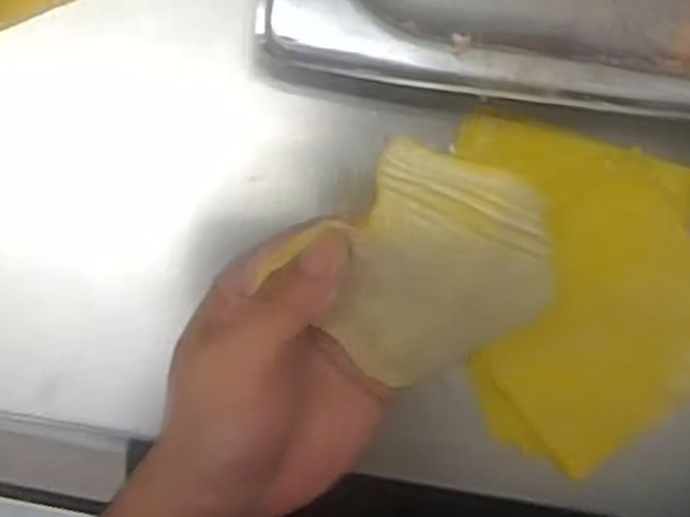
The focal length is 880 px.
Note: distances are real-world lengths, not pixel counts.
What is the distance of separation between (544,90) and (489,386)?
0.126m

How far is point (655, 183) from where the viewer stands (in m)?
0.358

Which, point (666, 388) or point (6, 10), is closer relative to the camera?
point (6, 10)

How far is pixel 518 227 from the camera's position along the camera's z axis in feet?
0.863

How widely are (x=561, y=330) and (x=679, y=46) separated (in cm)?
12.5

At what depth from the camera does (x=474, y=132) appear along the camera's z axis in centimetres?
34.7

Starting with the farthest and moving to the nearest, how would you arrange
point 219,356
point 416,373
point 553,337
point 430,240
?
1. point 553,337
2. point 416,373
3. point 219,356
4. point 430,240

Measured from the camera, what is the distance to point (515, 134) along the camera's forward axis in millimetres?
346

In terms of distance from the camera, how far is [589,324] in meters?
0.357

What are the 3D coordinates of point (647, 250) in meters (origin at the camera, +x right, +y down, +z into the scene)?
(0.124, -0.003, 0.356)

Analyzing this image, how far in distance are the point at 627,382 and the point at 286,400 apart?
0.151 m

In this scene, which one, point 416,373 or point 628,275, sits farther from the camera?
point 628,275

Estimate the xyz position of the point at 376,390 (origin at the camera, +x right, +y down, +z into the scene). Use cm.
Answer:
(1.2, 4.8, 31.9)

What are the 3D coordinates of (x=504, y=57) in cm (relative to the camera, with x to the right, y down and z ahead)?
(5.3, -6.7, 28.9)

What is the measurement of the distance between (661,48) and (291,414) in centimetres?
20.8

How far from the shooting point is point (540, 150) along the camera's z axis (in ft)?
1.140

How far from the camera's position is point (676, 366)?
36.1 centimetres

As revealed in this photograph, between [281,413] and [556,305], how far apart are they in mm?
127

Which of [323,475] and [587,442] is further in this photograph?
[587,442]

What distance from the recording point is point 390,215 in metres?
0.245

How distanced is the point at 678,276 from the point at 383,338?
0.138 meters

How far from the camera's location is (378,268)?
10.14 inches

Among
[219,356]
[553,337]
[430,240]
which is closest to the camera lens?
[430,240]
